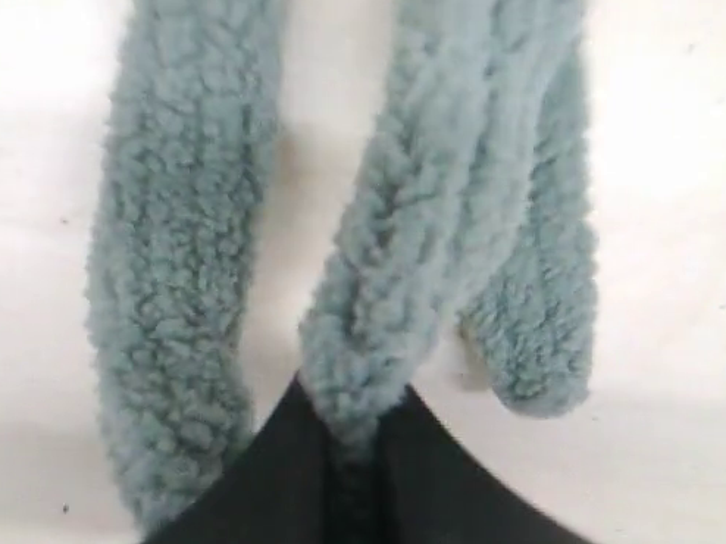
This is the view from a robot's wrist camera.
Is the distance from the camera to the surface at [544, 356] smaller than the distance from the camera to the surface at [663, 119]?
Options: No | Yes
Yes

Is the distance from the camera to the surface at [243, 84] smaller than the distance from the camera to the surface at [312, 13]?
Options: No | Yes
Yes

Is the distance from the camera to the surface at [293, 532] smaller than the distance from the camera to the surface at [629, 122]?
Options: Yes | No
Yes

